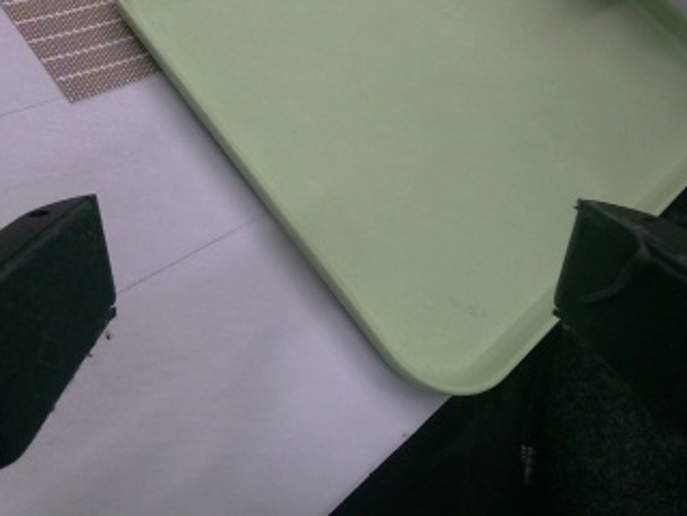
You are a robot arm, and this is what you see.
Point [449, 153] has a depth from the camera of 25.0 centimetres.
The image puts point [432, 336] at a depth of 19.9 centimetres.
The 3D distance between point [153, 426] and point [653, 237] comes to 14.7 centimetres.
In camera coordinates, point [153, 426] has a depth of 15.1 centimetres.
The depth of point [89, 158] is 18.4 centimetres.
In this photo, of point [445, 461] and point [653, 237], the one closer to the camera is point [653, 237].
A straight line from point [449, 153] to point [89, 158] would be 17.4 centimetres long.
